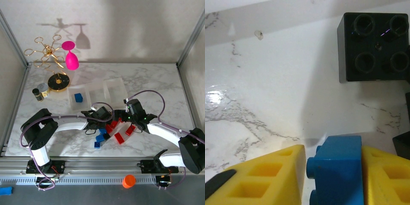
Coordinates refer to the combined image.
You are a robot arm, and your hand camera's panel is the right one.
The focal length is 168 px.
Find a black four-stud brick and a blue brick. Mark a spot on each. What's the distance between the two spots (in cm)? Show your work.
Black four-stud brick: at (373, 47), depth ≈ 7.5 cm
Blue brick: at (334, 169), depth ≈ 7.0 cm
Difference across the image ≈ 5.6 cm
Depth difference = 7.5 - 7.0 = 0.5 cm
Straight-line distance = sqrt(difference across the image^2 + depth difference^2) = sqrt(5.6^2 + 0.5^2) = 5.6 cm
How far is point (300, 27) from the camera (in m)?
0.091
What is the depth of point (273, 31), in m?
0.090
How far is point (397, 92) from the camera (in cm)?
10.1
